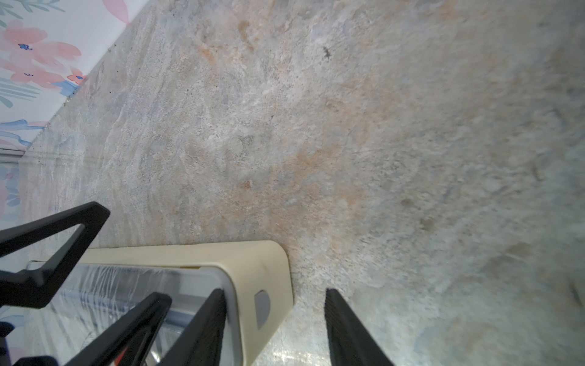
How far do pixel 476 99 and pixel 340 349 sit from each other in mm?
125

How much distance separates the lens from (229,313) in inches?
3.73

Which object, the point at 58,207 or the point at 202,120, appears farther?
the point at 58,207

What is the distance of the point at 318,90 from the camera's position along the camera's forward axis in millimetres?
141

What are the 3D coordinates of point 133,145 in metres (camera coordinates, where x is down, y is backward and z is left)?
(-0.043, -0.254, 0.181)

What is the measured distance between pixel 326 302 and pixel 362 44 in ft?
0.457

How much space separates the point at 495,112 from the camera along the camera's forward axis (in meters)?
0.098

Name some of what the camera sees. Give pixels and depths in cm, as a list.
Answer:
- plastic wrap (110,285): 14.9 cm
- long cream box (254,257): 12.0 cm

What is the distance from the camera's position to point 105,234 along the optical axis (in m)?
0.285

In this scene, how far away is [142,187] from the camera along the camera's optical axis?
243mm

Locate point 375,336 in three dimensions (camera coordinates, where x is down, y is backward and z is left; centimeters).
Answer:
(8.5, -12.1, -5.6)

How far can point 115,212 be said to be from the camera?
0.273 m

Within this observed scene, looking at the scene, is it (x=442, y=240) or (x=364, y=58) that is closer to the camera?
(x=442, y=240)

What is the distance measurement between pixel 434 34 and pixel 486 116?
0.161 feet

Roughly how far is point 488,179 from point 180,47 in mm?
268

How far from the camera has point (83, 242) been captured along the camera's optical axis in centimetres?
14.2

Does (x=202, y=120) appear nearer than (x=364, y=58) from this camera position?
No

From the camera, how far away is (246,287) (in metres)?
0.103
